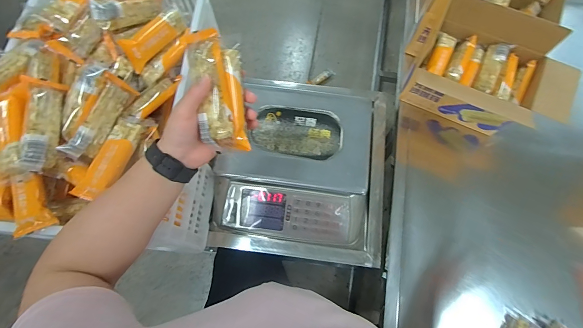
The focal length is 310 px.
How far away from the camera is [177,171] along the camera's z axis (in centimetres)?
35.9

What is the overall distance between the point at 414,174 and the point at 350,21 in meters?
1.105

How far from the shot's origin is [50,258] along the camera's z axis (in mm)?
341

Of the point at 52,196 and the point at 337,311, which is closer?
the point at 337,311

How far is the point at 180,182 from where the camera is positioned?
381mm

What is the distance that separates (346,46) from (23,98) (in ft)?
4.293

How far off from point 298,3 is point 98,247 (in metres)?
1.576

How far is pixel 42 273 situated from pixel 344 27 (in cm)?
150.5

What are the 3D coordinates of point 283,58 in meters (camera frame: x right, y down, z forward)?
(-0.039, -0.502, 1.479)

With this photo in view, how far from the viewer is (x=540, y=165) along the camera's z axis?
83.2 centimetres

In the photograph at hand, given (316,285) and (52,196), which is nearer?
(52,196)

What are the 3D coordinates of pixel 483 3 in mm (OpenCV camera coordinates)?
(391, -326, 631)

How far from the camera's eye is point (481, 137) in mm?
706

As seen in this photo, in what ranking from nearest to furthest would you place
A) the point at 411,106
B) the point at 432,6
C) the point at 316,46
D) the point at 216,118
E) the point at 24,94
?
the point at 216,118 < the point at 24,94 < the point at 432,6 < the point at 411,106 < the point at 316,46

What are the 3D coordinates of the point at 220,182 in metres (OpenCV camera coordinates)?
(-0.153, 0.040, 0.667)

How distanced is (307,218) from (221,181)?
201mm

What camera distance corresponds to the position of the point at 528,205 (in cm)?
84.0

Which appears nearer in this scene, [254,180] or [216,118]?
[216,118]

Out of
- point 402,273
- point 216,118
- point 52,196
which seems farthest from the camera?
point 402,273

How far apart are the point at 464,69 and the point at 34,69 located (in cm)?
74.2

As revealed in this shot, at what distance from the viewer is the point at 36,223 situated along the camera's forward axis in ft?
1.318

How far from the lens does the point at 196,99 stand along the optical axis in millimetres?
332

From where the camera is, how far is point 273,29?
1566mm
